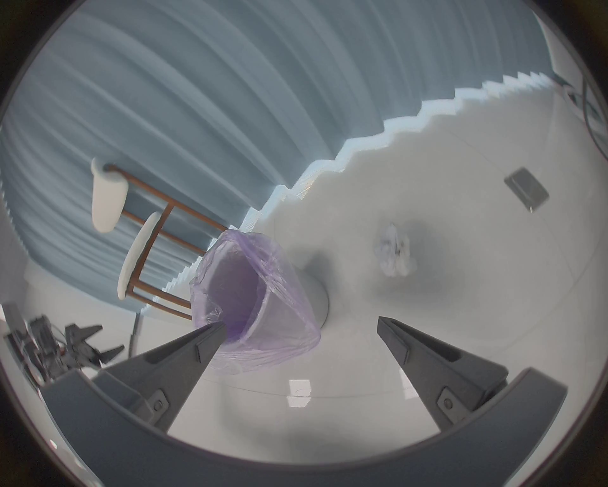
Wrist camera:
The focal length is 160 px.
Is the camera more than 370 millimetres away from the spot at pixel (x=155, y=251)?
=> Yep.
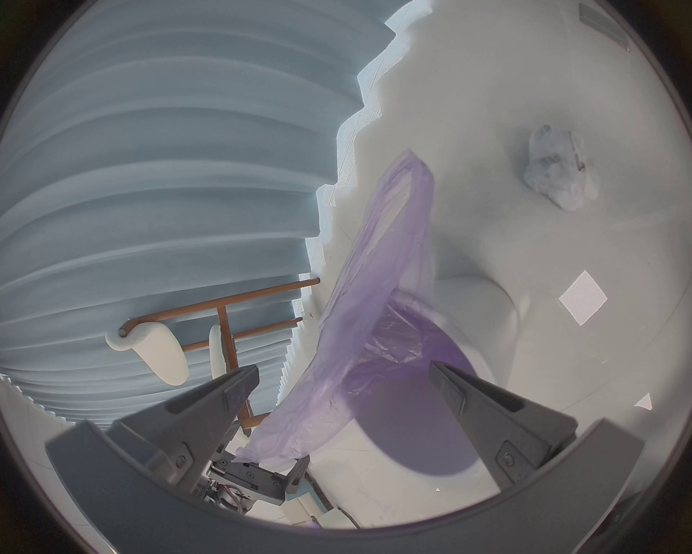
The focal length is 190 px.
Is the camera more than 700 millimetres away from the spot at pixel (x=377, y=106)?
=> Nope.
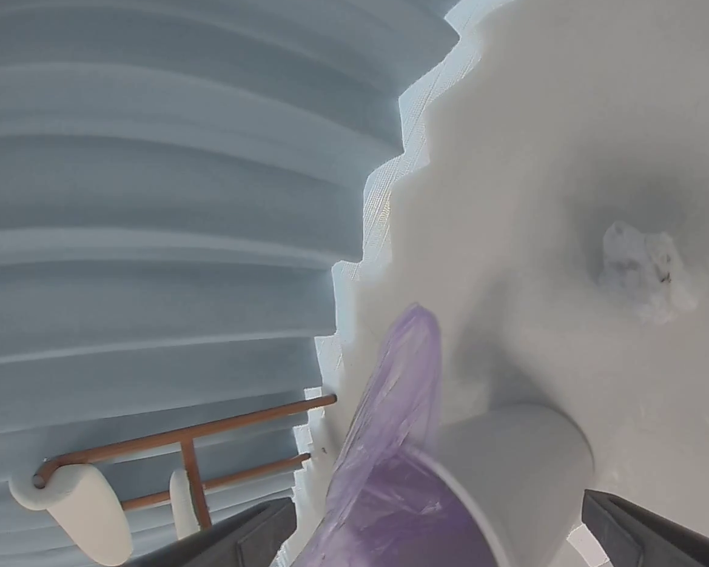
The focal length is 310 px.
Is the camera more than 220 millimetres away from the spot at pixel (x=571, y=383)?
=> Yep.
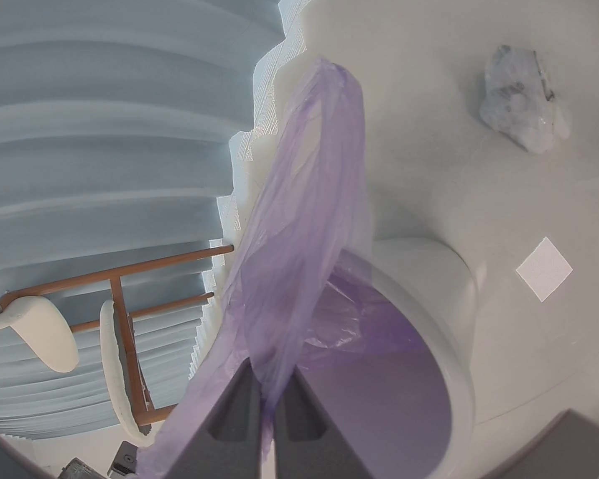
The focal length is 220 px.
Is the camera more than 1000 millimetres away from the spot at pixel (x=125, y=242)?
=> Nope.
